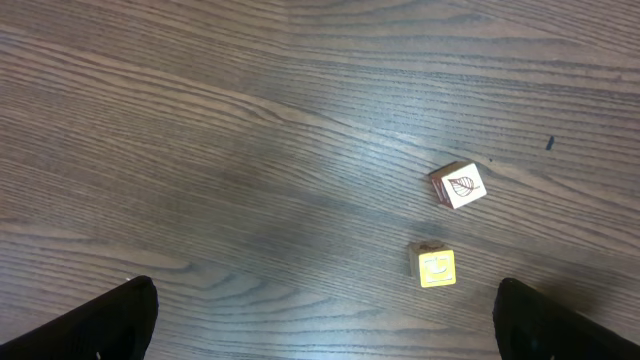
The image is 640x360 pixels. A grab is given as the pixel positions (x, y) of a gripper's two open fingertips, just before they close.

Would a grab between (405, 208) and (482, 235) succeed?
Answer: No

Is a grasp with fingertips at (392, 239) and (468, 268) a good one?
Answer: Yes

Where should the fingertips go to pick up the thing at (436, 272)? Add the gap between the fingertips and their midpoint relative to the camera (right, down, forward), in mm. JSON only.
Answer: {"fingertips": [[399, 263], [455, 255]], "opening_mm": 53, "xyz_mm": [97, 72, 296]}

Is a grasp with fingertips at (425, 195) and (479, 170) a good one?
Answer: Yes

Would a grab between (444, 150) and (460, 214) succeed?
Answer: Yes

